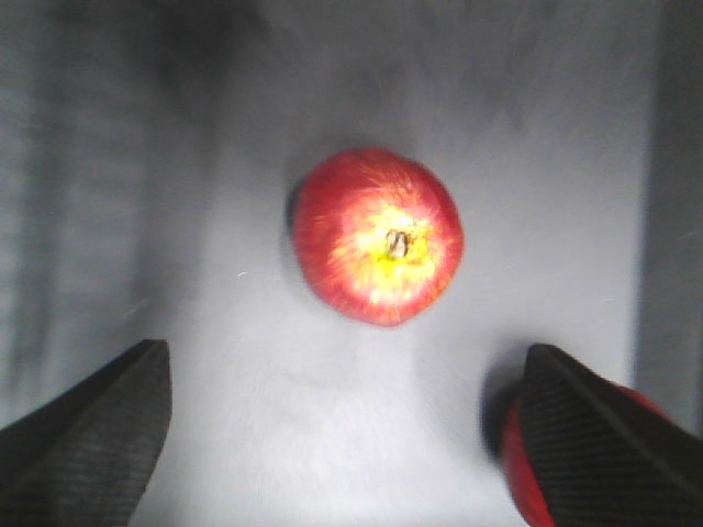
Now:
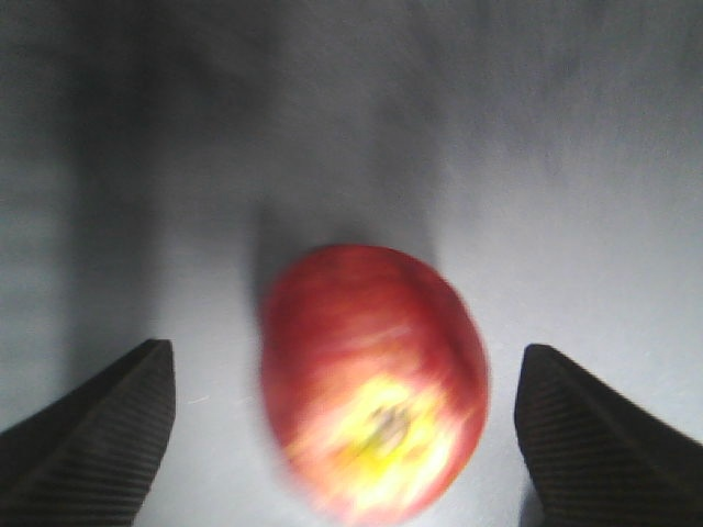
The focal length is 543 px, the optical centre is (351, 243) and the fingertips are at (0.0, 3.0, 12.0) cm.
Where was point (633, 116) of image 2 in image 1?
[575, 85]
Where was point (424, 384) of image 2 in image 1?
[421, 217]
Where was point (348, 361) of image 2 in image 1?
[369, 199]
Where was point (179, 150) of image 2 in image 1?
[241, 81]
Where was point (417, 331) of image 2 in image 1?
[416, 185]
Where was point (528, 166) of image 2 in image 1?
[497, 117]
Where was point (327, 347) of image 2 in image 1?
[355, 191]
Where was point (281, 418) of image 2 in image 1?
[318, 247]
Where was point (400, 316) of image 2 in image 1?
[404, 176]
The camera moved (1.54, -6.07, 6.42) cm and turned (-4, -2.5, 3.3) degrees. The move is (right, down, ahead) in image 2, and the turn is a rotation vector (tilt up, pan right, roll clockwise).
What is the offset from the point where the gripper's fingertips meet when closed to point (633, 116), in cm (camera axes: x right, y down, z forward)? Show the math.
Match in image 1: (575, 85)
Lens distortion: small
Without the rotation = (575, 85) rotated by (4, 2.5, -3.3) degrees = (598, 25)
Shift in y = 25 − 116 = -91 px
Pixels from centre = 25 − 243 = -218 px
Depth = (focal length × move down − pixels from centre × move ahead) / shift = (543 × (-6.07) − (-218) × 6.42) / (-91) = (-3296.01 − (-1399.56)) / (-91) = -1896.45 / (-91) = 20.8 cm
Right of the camera ≈ 10.6 cm
Down from the camera ≈ -4.8 cm
Offset = (right, down, depth) − fingertips = (10.6, -4.8, 20.8) − (0.0, 3.0, 12.0) = (10.6, -7.8, 8.8) cm
Would closing now pinch that exact spot? no
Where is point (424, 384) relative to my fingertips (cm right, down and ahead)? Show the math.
Match in image 1: (421, 217)
Lens distortion: small
Without the rotation = (421, 217) rotated by (4, 2.5, -3.3) degrees = (443, 174)
Shift in y = 174 − 384 = -210 px
Pixels from centre = 174 − 243 = -69 px
Depth = (focal length × move down − pixels from centre × move ahead) / shift = (543 × (-6.07) − (-69) × 6.42) / (-210) = (-3296.01 − (-442.98)) / (-210) = -2853.03 / (-210) = 13.6 cm
Right of the camera = (x − centre x) × depth / focal length = (424 − 351) × 13.6 / 543 = 1.8 cm
Down from the camera = (y − centre y) × depth / focal length = (384 − 243) × 13.6 / 543 = 3.5 cm
Offset = (right, down, depth) − fingertips = (1.8, 3.5, 13.6) − (0.0, 3.0, 12.0) = (1.8, 0.5, 1.6) cm
Would closing now pinch that exact spot? maybe
